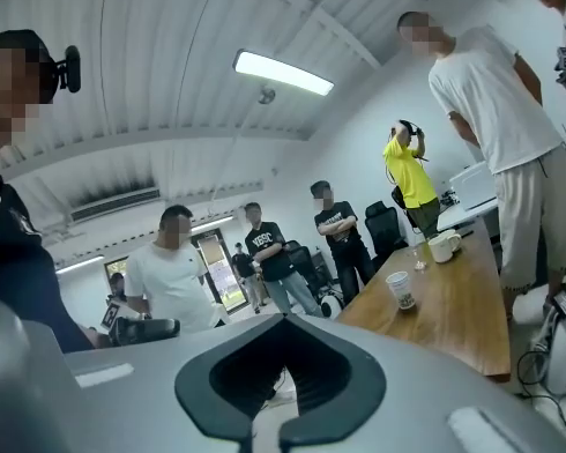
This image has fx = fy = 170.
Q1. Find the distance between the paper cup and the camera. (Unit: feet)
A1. 1.5 ft

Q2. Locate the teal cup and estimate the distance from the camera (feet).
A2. I don't see any teal cup in this image.

